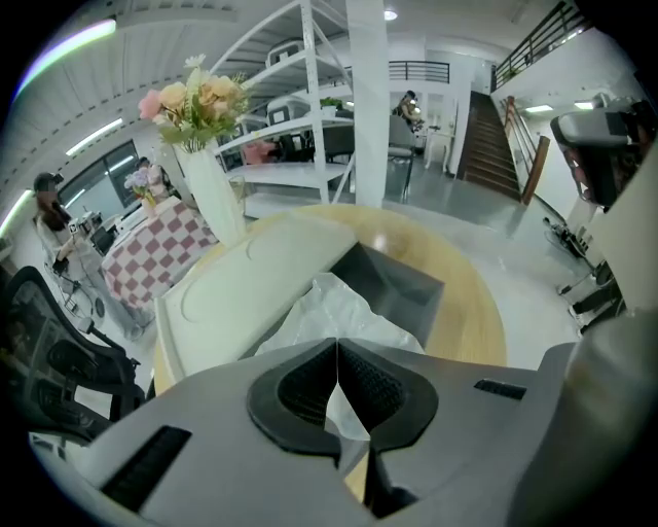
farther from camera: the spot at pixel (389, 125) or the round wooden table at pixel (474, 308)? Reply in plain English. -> Probably the spot at pixel (389, 125).
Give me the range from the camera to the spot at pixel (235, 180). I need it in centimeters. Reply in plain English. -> Approximately 153.1cm.
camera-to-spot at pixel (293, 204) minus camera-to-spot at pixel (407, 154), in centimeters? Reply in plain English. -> About 47.5cm further away.
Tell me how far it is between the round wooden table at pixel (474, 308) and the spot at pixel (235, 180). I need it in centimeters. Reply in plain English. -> Looks like 217.0cm.
